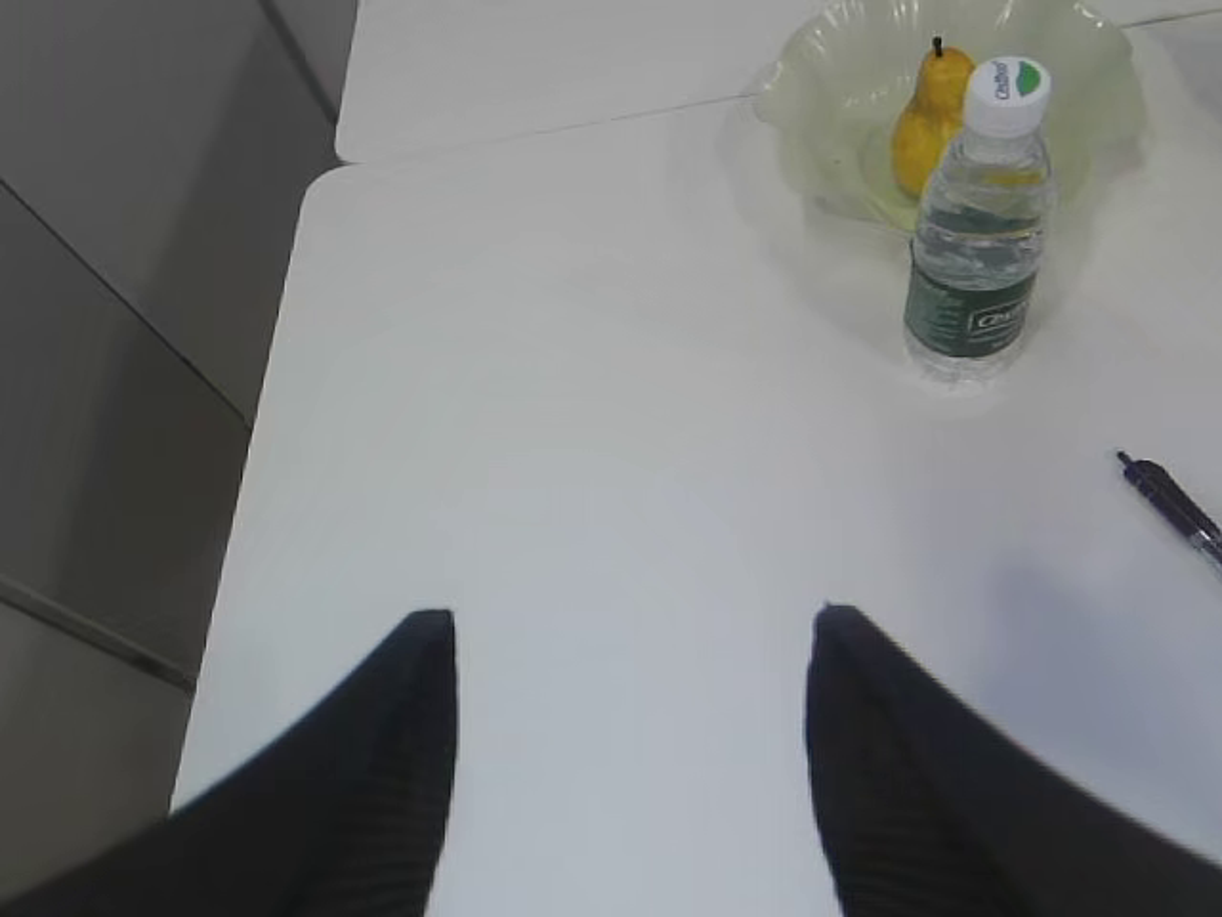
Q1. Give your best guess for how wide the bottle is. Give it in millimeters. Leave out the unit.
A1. 54

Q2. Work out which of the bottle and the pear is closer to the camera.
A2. bottle

